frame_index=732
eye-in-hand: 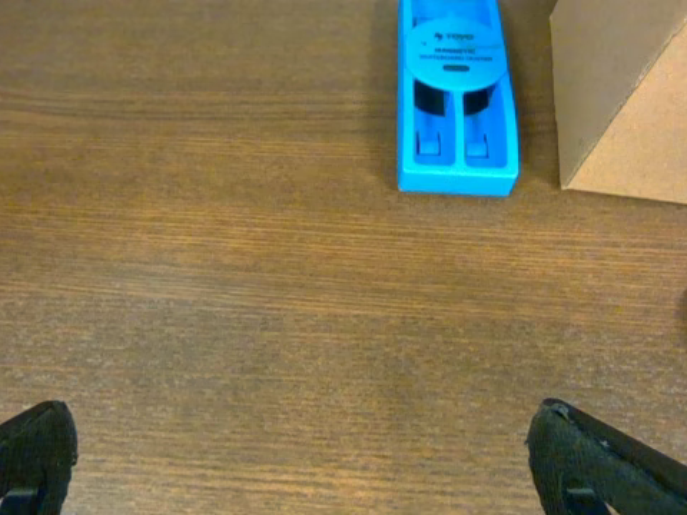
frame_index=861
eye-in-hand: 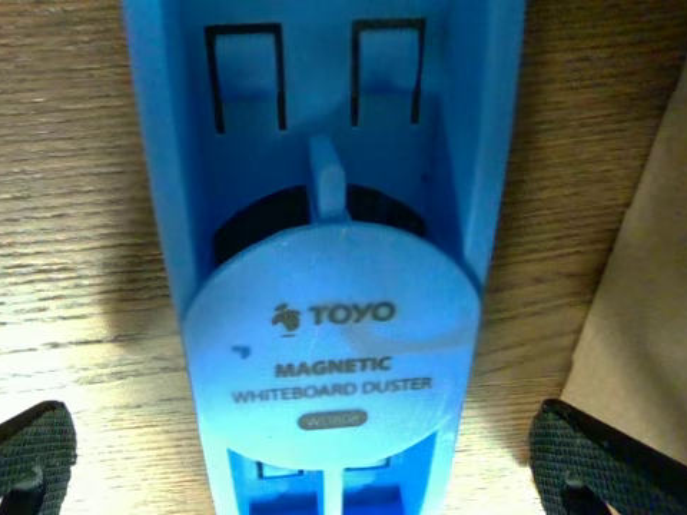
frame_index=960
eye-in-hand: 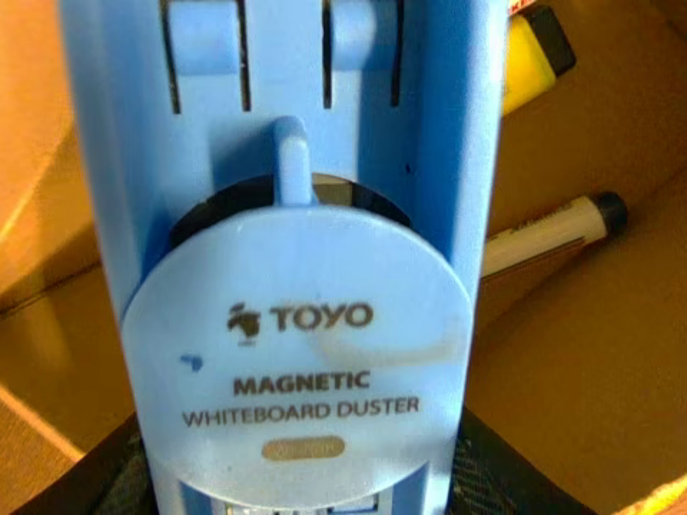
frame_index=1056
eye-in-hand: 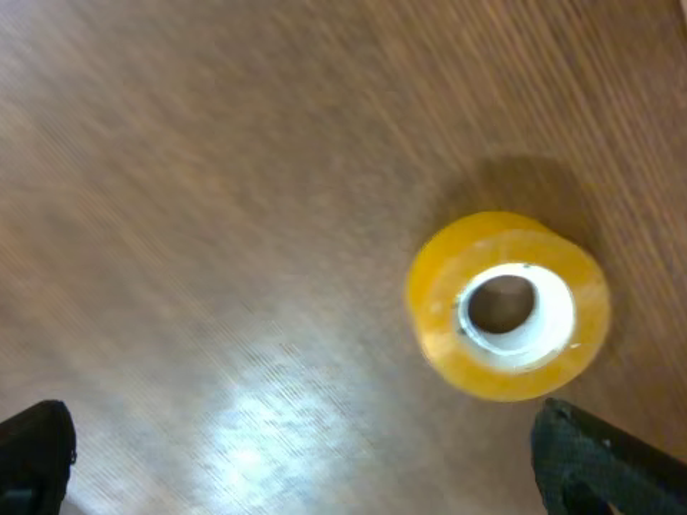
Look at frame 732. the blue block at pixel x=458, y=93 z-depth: 0.229 m
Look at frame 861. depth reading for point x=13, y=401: 0.109 m
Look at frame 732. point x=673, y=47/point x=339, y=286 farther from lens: point x=339, y=286
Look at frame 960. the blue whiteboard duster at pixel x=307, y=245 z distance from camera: 0.059 m
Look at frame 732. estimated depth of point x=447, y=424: 0.181 m
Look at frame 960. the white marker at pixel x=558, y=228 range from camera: 0.173 m
